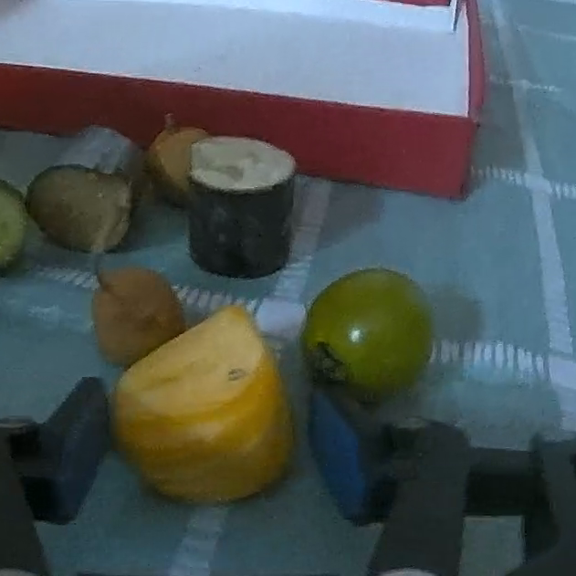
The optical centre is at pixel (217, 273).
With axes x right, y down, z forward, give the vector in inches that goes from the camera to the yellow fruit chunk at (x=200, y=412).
(-0.1, 1.6, 5.6)
